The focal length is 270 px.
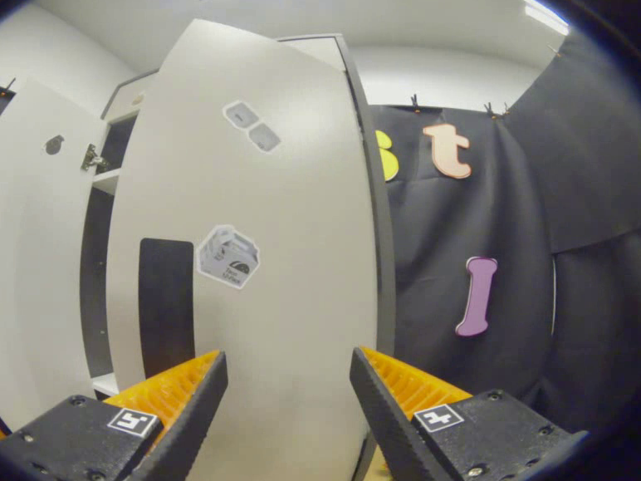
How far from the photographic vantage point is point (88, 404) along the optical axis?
5.1cm

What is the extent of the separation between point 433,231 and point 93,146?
3.135ft

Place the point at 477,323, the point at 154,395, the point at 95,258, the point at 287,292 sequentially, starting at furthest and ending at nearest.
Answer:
1. the point at 477,323
2. the point at 95,258
3. the point at 287,292
4. the point at 154,395

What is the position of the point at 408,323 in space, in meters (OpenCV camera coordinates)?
(0.297, 0.301, 0.800)

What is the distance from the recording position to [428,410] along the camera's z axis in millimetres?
75

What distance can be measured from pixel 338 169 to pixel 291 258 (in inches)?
4.99

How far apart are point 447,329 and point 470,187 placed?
0.556 metres

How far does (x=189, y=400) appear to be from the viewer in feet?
0.276

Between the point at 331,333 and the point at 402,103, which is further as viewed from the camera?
the point at 402,103

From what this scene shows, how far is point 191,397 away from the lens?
3.43 inches

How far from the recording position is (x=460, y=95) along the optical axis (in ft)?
3.061

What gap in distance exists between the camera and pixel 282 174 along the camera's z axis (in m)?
0.268

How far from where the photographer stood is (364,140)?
31.8 centimetres

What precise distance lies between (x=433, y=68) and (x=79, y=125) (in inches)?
57.84

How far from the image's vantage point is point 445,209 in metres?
0.833

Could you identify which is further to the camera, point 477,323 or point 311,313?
point 477,323

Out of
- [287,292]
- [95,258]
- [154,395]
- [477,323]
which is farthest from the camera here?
[477,323]

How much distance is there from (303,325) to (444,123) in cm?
105.3

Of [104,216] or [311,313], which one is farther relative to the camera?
[104,216]

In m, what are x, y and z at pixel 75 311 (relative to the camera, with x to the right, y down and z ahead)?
(-0.427, 0.142, 0.306)

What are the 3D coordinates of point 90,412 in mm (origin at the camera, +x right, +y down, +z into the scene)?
(-79, 71, 47)

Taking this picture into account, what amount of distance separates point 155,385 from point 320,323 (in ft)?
0.615

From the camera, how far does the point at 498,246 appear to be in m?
0.779
